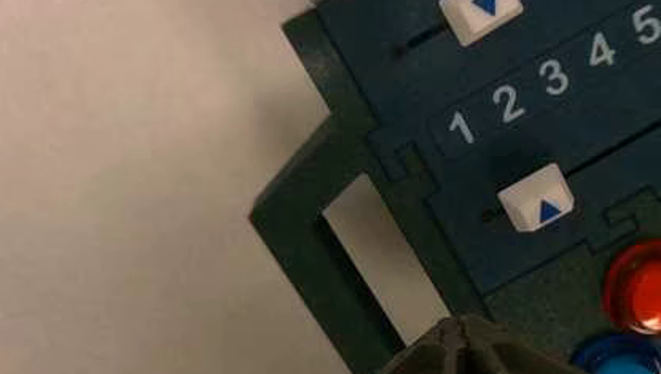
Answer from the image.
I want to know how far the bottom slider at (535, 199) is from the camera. 18.7 centimetres, roughly.
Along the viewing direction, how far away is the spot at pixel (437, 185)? 19.9 centimetres or so.
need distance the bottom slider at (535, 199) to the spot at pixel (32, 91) About 20.1 centimetres, straight-line.
